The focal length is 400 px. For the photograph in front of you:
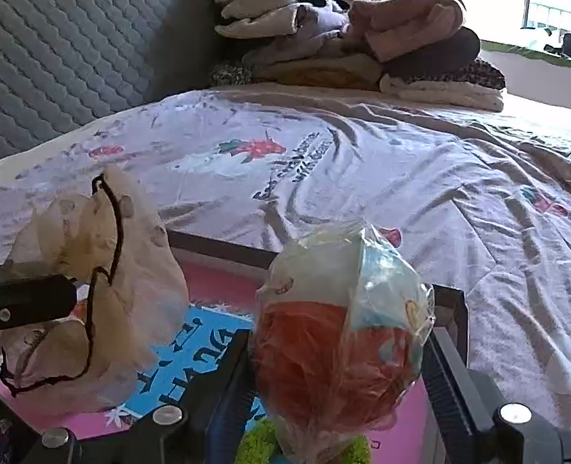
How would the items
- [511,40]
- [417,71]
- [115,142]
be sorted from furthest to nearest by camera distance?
[511,40]
[417,71]
[115,142]

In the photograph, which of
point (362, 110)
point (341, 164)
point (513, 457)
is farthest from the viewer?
point (362, 110)

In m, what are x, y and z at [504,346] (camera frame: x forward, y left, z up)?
(0.263, -0.166, -0.089)

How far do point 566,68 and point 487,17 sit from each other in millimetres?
930

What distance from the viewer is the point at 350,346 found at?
0.089 meters

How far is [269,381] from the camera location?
0.097 metres

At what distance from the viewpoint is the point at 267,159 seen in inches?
23.34

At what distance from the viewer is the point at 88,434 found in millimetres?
203

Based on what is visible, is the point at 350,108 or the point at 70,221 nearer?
the point at 70,221

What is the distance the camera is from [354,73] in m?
1.177

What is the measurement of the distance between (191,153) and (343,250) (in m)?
0.562

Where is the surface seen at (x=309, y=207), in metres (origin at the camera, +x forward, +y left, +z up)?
(0.468, -0.028, 0.029)

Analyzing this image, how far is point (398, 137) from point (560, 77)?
2351mm

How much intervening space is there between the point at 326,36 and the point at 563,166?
3.087ft

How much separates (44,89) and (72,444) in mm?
966

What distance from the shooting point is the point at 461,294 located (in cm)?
27.9

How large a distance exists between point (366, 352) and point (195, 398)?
4.3cm

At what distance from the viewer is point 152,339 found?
145 millimetres

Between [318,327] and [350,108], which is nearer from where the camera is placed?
[318,327]

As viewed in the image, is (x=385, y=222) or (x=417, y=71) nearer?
(x=385, y=222)

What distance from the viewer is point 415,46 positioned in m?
1.027

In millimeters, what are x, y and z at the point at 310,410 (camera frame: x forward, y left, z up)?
(91, -5, -44)

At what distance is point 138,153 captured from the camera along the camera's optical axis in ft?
2.074
